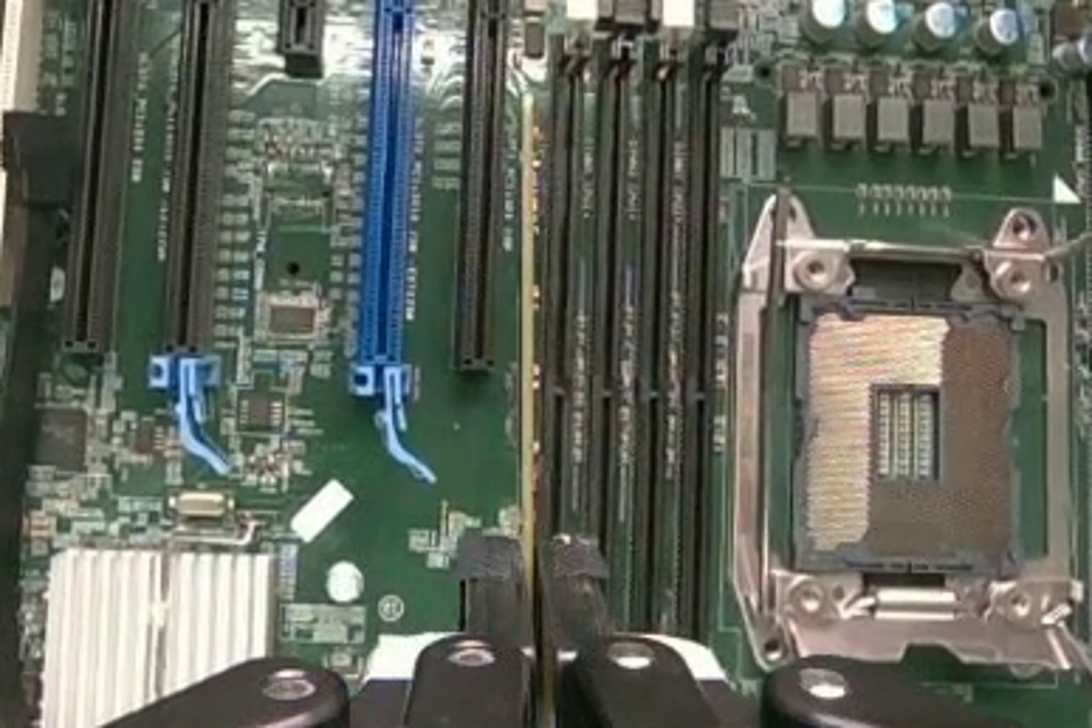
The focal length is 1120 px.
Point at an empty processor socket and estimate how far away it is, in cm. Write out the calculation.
Position in the image: (910, 427)
Edges: (906, 567), (910, 310)
Apparent size = sqrt((910 - 906)^2 + (567 - 310)^2) = 257 px
Actual size ≈ 5.6 cm
Depth = focal length * actual size / apparent size = 1120 * 5.6 / 257 = 24.4 cm
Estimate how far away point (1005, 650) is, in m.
0.230
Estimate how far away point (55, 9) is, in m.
0.242
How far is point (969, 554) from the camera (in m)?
0.240
